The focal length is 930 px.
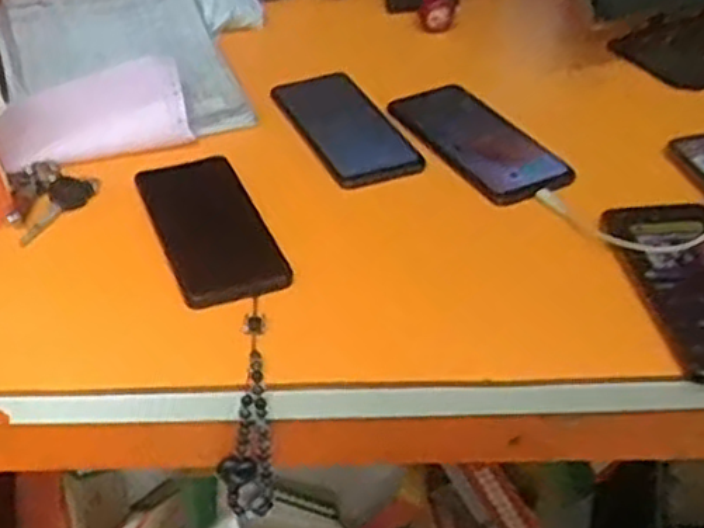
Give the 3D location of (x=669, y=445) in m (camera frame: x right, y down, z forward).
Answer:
(0.205, 0.119, 0.628)

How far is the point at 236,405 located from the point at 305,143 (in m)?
0.27

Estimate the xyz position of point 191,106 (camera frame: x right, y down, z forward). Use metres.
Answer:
(-0.137, -0.135, 0.785)

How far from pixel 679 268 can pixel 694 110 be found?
0.634 ft

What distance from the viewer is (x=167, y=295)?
2.017 ft

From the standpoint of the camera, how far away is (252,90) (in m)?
1.10

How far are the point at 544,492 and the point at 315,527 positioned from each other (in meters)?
0.25

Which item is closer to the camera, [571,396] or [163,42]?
[571,396]

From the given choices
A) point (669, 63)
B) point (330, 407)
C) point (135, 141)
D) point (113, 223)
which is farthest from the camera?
point (669, 63)

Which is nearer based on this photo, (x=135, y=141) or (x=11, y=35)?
(x=135, y=141)

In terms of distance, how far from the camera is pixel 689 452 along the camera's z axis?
0.63 m

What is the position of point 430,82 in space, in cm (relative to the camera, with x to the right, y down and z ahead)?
(7.8, -18.5, 96.6)

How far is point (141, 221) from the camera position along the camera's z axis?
671 millimetres

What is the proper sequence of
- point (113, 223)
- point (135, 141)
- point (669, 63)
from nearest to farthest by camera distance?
point (113, 223) < point (135, 141) < point (669, 63)

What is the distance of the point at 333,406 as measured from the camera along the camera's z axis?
1.910ft

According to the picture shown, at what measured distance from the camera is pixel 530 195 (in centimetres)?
72.0

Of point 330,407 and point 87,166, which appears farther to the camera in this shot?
point 87,166

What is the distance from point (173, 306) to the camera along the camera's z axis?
606 millimetres

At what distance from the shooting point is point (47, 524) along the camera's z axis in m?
0.93

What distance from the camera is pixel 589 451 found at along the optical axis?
0.63 m

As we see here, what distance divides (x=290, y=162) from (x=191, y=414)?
25.8 centimetres

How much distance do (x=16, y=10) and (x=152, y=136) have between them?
30.1 cm
